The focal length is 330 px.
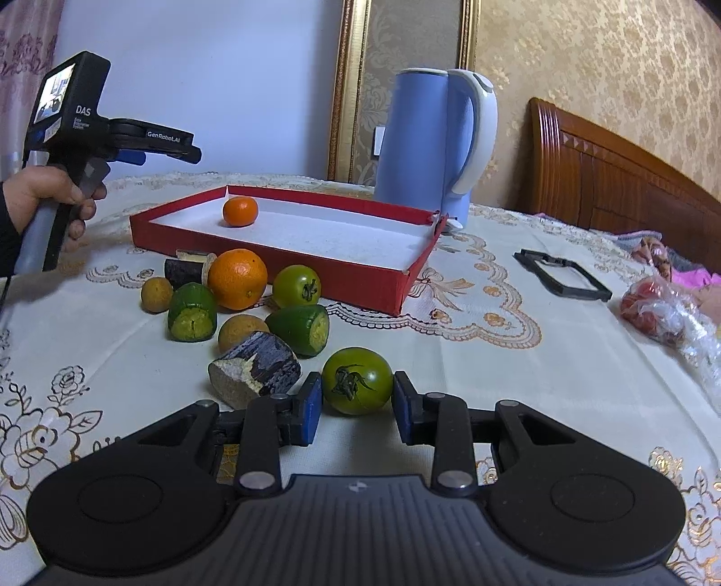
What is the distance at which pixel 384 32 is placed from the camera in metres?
0.769

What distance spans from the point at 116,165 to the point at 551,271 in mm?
1382

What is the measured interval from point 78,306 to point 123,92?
117.7 cm

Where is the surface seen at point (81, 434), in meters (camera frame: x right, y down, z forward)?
(-0.137, 0.067, 0.116)

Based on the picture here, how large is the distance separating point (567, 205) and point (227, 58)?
4.046 ft

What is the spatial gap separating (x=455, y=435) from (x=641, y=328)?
327 millimetres

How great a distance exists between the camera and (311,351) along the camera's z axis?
190 millimetres

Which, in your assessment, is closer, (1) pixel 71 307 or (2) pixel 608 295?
(1) pixel 71 307

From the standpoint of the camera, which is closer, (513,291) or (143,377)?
(143,377)

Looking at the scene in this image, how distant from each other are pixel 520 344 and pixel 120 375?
10.54 inches

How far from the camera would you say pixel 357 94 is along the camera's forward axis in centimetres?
85.4

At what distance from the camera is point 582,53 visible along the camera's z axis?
0.786 meters

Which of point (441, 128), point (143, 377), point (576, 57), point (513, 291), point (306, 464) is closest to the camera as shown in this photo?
point (306, 464)

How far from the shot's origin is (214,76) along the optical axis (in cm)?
87.4

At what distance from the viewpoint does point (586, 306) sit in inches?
11.55

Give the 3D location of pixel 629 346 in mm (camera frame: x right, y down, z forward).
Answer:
(252, 43, 232)

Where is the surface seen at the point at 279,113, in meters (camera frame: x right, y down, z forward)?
(-0.248, -0.603, 0.955)

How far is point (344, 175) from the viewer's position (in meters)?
0.961

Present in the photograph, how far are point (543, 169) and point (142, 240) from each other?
3.518 ft

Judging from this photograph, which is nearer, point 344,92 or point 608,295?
point 608,295

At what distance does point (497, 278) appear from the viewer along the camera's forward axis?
1.071ft

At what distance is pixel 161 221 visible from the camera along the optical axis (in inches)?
14.20

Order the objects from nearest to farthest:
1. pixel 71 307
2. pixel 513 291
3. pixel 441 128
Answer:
1. pixel 71 307
2. pixel 513 291
3. pixel 441 128
